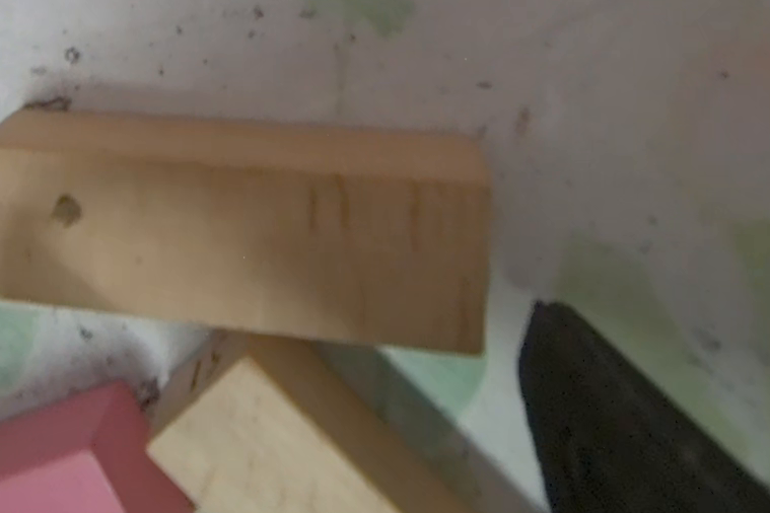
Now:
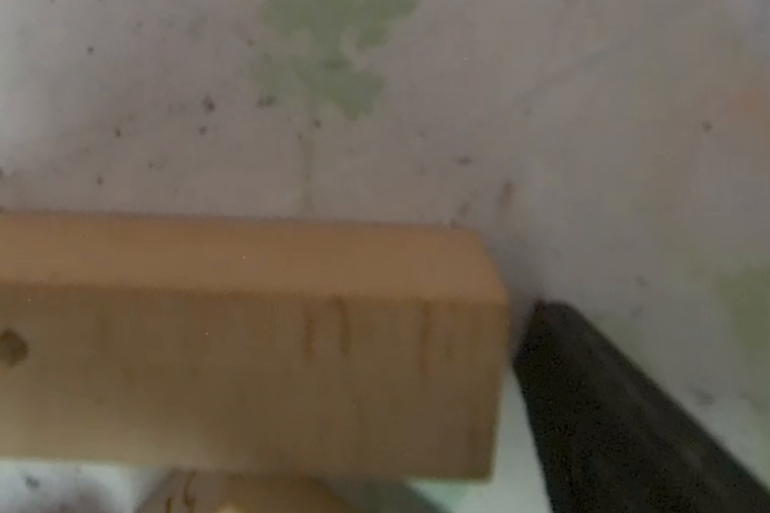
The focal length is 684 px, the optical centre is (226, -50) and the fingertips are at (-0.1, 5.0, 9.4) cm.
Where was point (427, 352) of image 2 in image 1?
[418, 229]
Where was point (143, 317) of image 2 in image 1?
[174, 187]
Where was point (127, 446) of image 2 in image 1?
[161, 302]
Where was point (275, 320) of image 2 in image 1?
[284, 193]
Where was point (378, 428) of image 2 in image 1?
[376, 298]
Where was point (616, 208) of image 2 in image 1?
[629, 145]
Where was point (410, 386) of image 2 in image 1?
[403, 260]
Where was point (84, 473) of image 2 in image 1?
[128, 330]
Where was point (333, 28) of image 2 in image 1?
out of view
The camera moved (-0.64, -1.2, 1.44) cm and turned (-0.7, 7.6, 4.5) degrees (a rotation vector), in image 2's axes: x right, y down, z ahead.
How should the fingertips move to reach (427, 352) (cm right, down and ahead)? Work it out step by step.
Same point in image 1: (418, 229)
Lens distortion: small
Corrected for the turn = (418, 229) rotated by (0.7, -7.6, -4.5) degrees = (343, 199)
Parallax in y = 199 - 352 = -153 px
Pixels from centre = 199 - (-50) = 249 px
Depth = (focal length * move down - pixels from centre * move ahead) / parallax = (684 * (-1.2) - 249 * 1.44) / (-153) = (-820.8 - 358.56) / (-153) = -1179.36 / (-153) = 7.7 cm
Right of the camera ~ 2.3 cm
Down from the camera ~ 4.2 cm
Offset = (right, down, depth) - fingertips = (2.3, 4.2, 7.7) - (-0.1, 5.0, 9.4) = (2.4, -0.8, -1.7) cm
Between the fingers? maybe
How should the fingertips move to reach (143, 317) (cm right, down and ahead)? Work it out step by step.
Same point in image 1: (174, 187)
Lens distortion: small
Corrected for the turn = (174, 187) rotated by (0.7, -7.6, -4.5) degrees = (101, 189)
Parallax in y = 189 - 317 = -128 px
Pixels from centre = 189 - (-50) = 239 px
Depth = (focal length * move down - pixels from centre * move ahead) / parallax = (684 * (-1.2) - 239 * 1.44) / (-128) = (-820.8 - 344.16) / (-128) = -1164.96 / (-128) = 9.1 cm
Right of the camera ~ -1.1 cm
Down from the camera ~ 4.5 cm
Offset = (right, down, depth) - fingertips = (-1.1, 4.5, 9.1) - (-0.1, 5.0, 9.4) = (-1.0, -0.5, -0.3) cm
Between the fingers? yes
